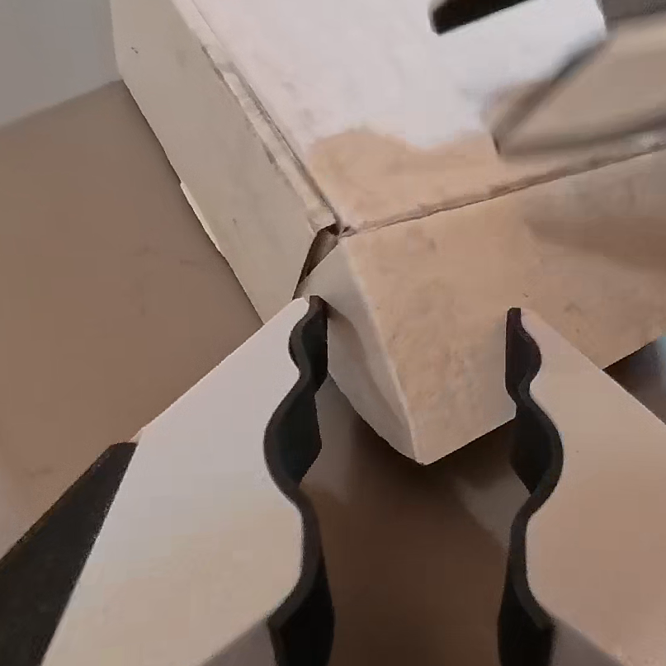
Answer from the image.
Question: Estimate depth: the point at (504,405). In cm, please. Format: JSON
Answer: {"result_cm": 14.9}

Question: Estimate depth: the point at (421,614). In cm, please. Format: JSON
Answer: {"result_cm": 15.7}

Question: Estimate depth: the point at (248,544). In cm, please. Format: JSON
Answer: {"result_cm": 7.9}

Question: Estimate depth: the point at (375,175). In cm, please. Format: JSON
Answer: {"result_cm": 15.0}

